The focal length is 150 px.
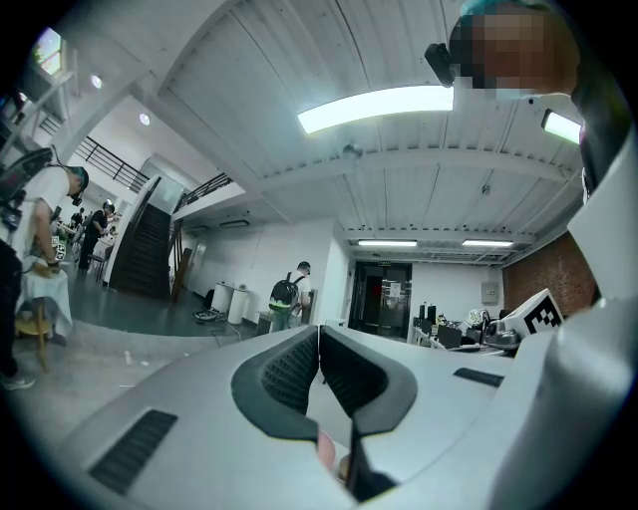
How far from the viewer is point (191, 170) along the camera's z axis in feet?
16.730

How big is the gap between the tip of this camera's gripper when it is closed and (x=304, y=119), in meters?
1.514

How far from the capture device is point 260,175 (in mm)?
2445

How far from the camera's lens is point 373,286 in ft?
18.038

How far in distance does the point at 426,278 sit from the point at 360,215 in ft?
11.756

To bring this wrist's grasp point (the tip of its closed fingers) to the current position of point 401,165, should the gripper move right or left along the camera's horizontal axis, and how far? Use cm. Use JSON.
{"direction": "right", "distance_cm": 101.1}

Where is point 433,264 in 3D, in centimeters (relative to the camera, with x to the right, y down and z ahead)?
(406.2, 41.0, 462.6)

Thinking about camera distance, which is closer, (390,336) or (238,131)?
(238,131)

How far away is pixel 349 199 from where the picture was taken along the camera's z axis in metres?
2.753

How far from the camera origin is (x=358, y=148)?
1312 mm

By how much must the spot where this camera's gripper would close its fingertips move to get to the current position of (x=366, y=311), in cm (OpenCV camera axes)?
(176.4, 213.7, 519.8)

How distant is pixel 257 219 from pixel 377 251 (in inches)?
153.31

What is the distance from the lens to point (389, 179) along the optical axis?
2.097m

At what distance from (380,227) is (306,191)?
200.2cm

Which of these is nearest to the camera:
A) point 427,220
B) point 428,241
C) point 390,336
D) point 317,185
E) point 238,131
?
point 238,131

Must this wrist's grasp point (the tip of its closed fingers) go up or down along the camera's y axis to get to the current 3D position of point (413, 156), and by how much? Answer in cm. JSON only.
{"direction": "up", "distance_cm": 124.7}

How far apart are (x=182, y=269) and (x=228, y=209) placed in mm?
2013

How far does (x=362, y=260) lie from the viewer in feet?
17.623

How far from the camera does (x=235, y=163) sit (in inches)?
79.52

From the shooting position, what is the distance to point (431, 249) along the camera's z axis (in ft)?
12.459

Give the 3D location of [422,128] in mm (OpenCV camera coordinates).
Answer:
(1172, -1415, 1223)

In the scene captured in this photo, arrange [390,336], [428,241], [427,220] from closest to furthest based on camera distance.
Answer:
[427,220] → [428,241] → [390,336]

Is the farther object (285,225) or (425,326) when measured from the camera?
(285,225)

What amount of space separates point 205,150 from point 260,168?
3.013ft

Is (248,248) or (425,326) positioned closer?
(425,326)

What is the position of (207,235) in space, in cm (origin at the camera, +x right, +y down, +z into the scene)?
(-468.3, -73.7, 551.1)

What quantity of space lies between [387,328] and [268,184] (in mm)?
5598
